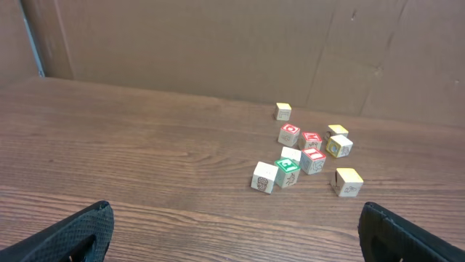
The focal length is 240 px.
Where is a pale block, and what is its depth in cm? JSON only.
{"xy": [346, 180], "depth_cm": 33.7}
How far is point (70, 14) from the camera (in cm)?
58.0
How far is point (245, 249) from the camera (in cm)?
26.2
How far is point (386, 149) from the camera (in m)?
0.483
